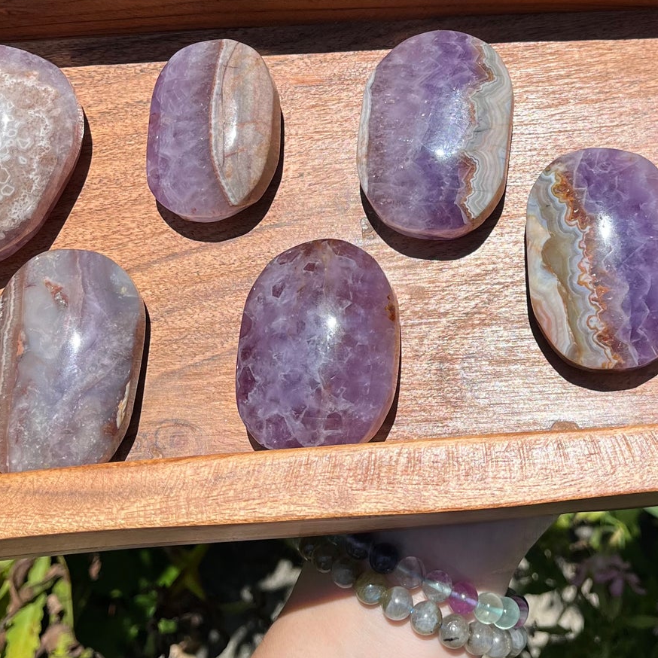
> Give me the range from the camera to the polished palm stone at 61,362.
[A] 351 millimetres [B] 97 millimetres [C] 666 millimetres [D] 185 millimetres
[A] 351 millimetres
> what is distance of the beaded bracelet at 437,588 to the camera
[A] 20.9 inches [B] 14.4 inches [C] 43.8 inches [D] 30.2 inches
[B] 14.4 inches
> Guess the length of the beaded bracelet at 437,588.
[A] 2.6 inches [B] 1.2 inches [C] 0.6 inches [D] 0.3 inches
[A] 2.6 inches
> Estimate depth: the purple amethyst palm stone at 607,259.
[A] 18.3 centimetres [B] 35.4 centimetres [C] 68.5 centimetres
[B] 35.4 centimetres
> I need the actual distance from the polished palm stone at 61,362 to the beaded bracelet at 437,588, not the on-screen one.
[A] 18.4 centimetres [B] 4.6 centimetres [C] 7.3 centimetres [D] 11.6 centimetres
[D] 11.6 centimetres
